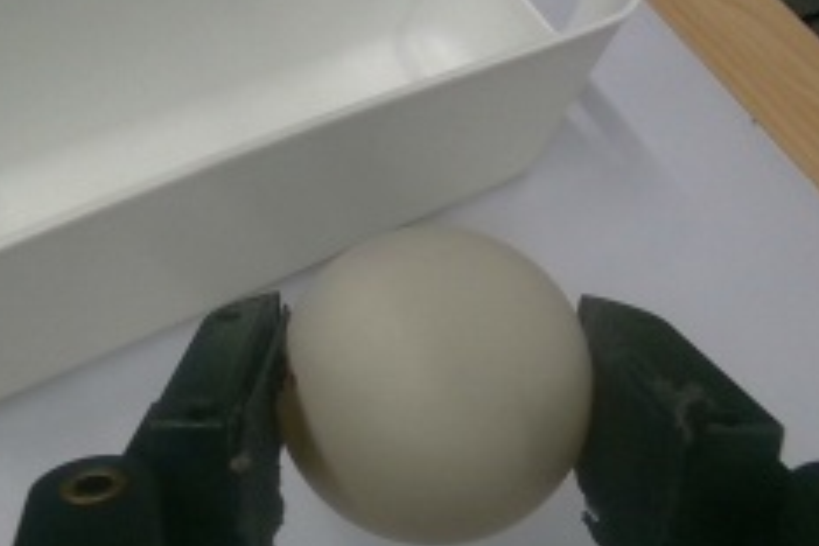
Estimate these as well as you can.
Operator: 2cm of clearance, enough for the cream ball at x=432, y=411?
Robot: no
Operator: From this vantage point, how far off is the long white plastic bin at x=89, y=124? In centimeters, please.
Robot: 29.1
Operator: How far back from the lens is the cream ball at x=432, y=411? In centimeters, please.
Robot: 8.5
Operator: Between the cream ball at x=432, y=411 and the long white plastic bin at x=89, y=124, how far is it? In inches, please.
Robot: 9.8
